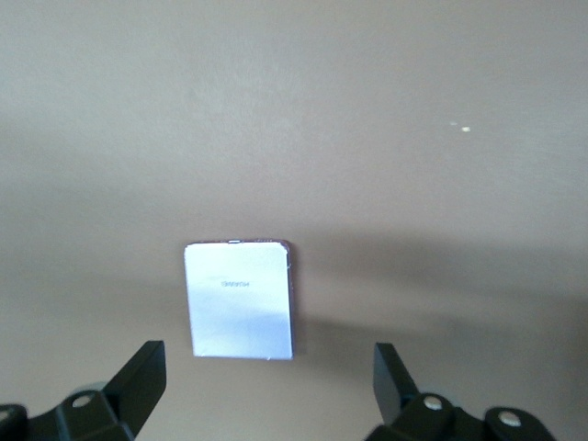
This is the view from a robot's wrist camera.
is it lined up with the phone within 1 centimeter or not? no
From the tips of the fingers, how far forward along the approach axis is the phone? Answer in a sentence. The forward distance from the fingertips along the approach axis to the phone is 9.0 centimeters.
